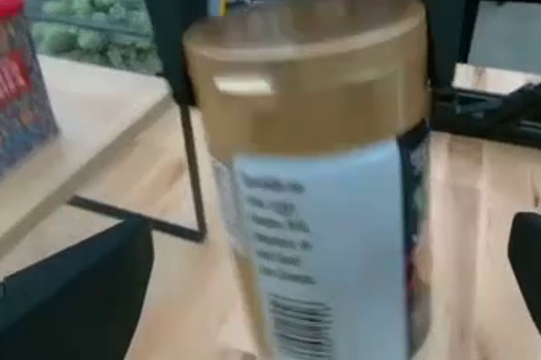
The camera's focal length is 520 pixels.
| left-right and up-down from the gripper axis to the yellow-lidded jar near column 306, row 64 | 1 centimeter to the left / 4 centimeters up |
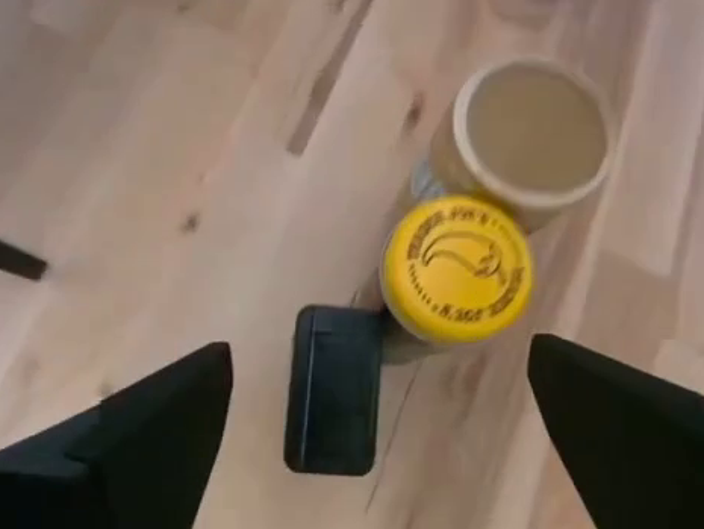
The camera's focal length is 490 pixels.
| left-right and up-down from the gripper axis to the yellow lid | 3 centimeters to the right / 1 centimeter up |
